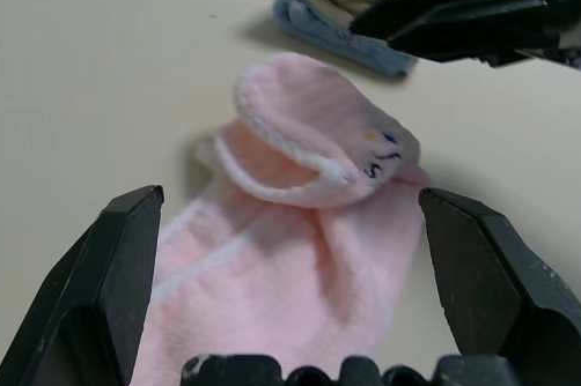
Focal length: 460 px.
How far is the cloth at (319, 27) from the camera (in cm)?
47.5
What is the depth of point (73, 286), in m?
0.08
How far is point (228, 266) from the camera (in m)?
0.22
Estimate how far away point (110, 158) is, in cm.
28.9
